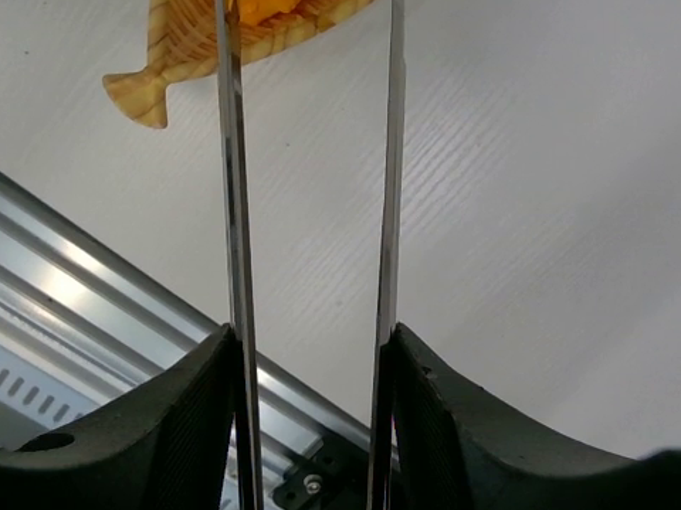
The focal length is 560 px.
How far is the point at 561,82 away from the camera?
11.24 inches

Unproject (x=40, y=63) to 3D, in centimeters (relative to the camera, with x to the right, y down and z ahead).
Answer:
(-15.2, -9.8, 27.5)

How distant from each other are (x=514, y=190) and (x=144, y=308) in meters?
0.228

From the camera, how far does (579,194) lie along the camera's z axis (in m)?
0.311

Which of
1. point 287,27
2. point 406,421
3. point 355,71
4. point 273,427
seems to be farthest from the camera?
point 273,427

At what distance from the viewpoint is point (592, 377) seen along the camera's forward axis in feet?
1.197

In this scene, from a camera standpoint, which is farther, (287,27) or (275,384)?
(275,384)

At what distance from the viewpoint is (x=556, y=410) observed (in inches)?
14.80

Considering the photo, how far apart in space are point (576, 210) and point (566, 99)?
0.063m

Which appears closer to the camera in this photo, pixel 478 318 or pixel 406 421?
pixel 406 421

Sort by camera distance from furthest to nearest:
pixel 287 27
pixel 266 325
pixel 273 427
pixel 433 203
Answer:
pixel 273 427, pixel 266 325, pixel 433 203, pixel 287 27

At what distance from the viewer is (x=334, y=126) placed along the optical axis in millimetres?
292

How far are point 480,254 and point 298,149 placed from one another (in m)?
0.121

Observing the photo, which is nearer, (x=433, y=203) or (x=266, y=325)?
(x=433, y=203)

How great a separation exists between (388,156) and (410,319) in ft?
0.339

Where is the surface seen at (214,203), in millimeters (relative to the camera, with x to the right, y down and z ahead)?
(-70, -29, 308)

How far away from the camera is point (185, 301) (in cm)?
33.6

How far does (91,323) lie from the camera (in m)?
0.340

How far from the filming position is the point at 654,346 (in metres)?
0.355

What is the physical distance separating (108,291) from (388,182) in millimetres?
178

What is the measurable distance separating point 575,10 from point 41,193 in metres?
0.295

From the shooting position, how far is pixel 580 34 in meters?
0.276

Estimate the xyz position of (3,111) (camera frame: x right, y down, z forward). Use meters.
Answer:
(-0.177, -0.076, 0.284)
